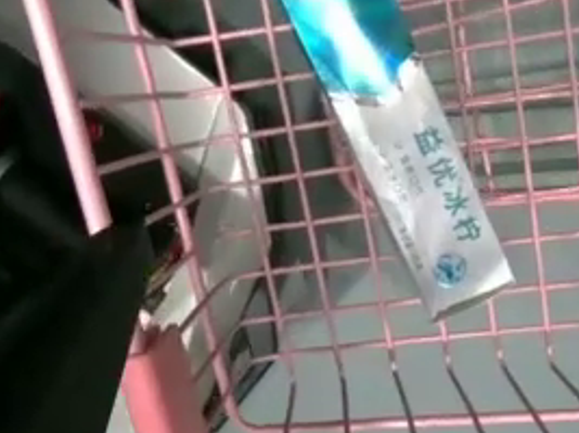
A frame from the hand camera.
Give the depth of the point at 53,208 relative to the camera. [m] Answer: Approximately 0.840 metres
Give an estimate of the distance between the point at 42,237 and the point at 1,14. [m] Answer: Approximately 0.239 metres
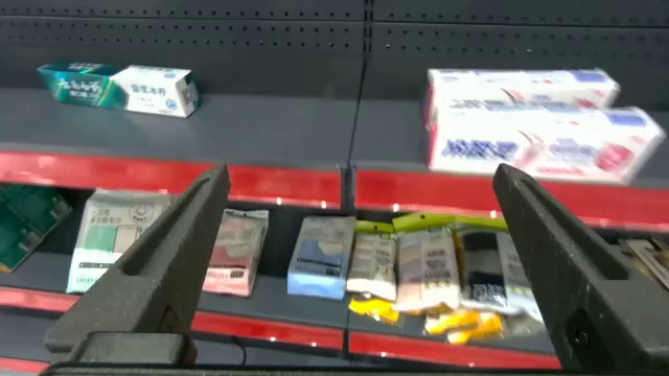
Give the depth of the point at 384,29 relative to the camera. [m] Answer: Approximately 0.574 metres
Give an estimate of the distance between the point at 594,318 and the point at 384,29. [m] Answer: Approximately 0.577 metres
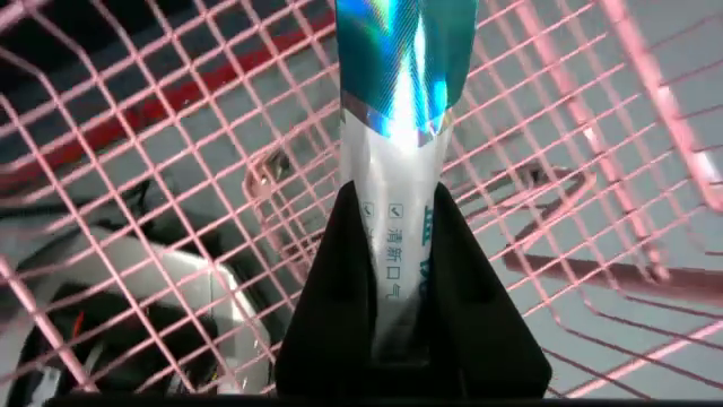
Give the depth of the point at 111,347 relative to the camera. [m] Answer: Approximately 0.674 metres
Give an estimate of the distance between the point at 157,310 and the point at 80,268. [m] Answer: Approximately 0.141 metres
